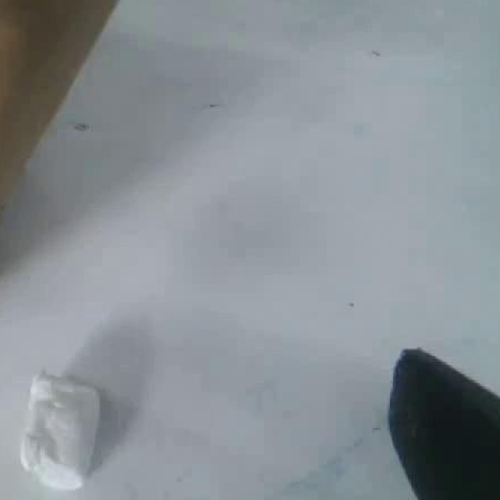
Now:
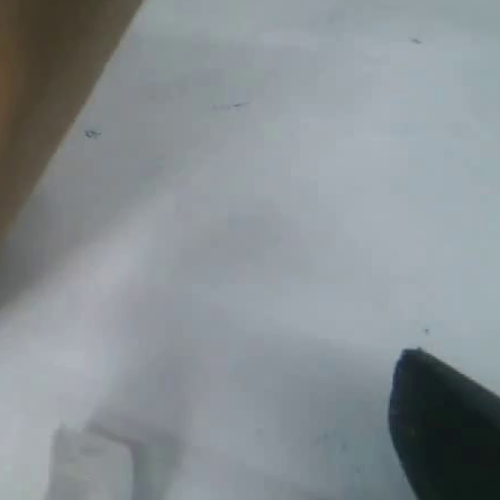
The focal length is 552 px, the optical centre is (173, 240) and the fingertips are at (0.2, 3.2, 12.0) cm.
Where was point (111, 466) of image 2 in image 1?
[80, 401]
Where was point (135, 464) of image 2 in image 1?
[101, 406]
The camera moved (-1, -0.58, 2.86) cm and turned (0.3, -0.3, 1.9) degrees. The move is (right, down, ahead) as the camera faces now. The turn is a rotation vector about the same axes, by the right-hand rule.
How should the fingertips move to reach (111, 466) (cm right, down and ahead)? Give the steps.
Same point in image 1: (80, 401)
Lens distortion: small
With the camera's turn undone = (80, 401) rotated by (-0.3, 0.3, -1.9) degrees = (88, 407)
Disparity in y = 407 − 466 = -59 px
Pixels from centre = 407 − 240 = 167 px
Depth = (focal length × move down − pixels from centre × move ahead) / disparity = (552 × (-0.58) − 167 × 2.86) / (-59) = (-320.16 − 477.62) / (-59) = -797.78 / (-59) = 13.5 cm
Right of the camera = (x − centre x) × depth / focal length = (111 − 173) × 13.5 / 552 = -1.5 cm
Down from the camera = (y − centre y) × depth / focal length = (466 − 240) × 13.5 / 552 = 5.5 cm
Offset = (right, down, depth) − fingertips = (-1.5, 5.5, 13.5) − (0.2, 3.2, 12.0) = (-1.7, 2.3, 1.5) cm
Would the fingertips close on that exact spot? no
